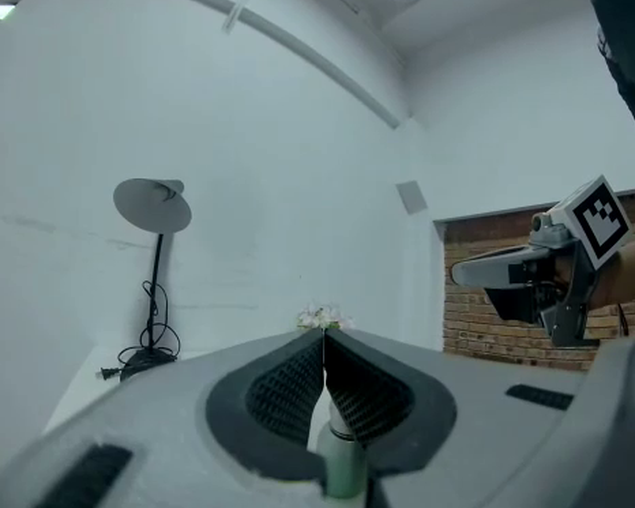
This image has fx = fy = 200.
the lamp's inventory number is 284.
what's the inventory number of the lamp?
284
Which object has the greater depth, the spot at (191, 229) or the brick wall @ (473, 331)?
the brick wall @ (473, 331)
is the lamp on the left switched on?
no, it's off
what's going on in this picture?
a gripper's dark ridged fingers point at a pale green bottle-like object in a white room, with a lamp on the left and another gripper carrying a black and white marker on the right.
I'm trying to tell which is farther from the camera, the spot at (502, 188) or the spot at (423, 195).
the spot at (423, 195)
